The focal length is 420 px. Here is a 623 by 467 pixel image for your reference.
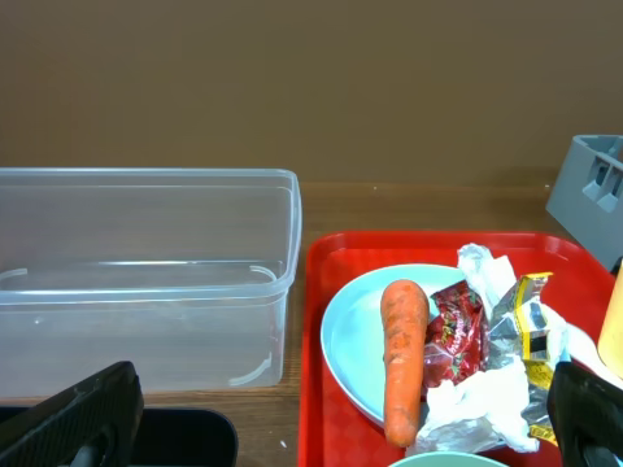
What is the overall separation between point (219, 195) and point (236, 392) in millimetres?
183

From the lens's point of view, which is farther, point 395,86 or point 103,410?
point 395,86

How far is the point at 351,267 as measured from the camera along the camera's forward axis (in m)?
0.429

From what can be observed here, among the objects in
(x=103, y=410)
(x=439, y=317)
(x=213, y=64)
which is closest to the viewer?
(x=103, y=410)

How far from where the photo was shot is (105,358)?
0.943 ft

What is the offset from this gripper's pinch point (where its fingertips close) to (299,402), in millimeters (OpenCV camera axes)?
(-15, 84, 200)

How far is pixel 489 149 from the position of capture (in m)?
0.596

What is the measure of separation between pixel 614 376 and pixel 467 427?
0.153 meters

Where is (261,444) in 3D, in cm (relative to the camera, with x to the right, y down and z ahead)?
(-3.1, 13.3, 26.7)

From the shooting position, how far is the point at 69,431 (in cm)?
7.5

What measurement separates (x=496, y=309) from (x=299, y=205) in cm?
17.1

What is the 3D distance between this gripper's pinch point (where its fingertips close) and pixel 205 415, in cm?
17.1

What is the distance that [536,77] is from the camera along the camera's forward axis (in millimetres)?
548

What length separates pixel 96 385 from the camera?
84 millimetres

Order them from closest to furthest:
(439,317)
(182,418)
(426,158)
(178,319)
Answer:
(182,418) → (178,319) → (439,317) → (426,158)

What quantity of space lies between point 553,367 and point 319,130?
0.424 metres

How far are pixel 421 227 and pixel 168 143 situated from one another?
0.365 m

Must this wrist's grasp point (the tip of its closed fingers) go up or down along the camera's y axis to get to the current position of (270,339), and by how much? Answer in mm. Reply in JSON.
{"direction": "down", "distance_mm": 34}

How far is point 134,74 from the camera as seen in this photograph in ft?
1.837

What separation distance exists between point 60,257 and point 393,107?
0.432 meters

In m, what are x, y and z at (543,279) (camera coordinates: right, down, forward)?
(0.152, 0.030, 0.263)

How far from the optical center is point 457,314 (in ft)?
0.995

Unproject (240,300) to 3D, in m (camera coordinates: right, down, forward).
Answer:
(-0.040, 0.038, 0.245)

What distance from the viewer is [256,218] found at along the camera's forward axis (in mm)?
414

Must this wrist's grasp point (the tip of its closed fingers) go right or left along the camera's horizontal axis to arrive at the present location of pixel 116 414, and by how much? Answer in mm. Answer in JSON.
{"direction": "left", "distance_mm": 47}

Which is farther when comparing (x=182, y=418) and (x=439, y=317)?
(x=439, y=317)
